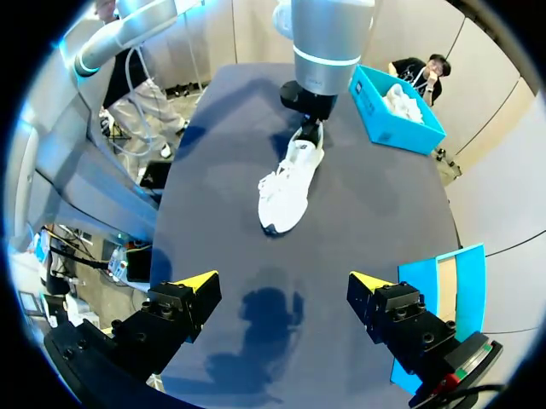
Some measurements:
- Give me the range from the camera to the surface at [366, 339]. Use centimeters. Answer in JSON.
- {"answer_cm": 32.1}
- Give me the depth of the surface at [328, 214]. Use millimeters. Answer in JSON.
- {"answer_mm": 433}
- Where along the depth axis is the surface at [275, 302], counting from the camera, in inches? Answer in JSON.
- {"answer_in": 13.9}
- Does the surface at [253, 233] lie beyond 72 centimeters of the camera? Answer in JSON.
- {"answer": false}
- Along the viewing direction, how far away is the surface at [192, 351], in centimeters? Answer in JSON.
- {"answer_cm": 28.7}
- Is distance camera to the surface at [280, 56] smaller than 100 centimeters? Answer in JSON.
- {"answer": false}
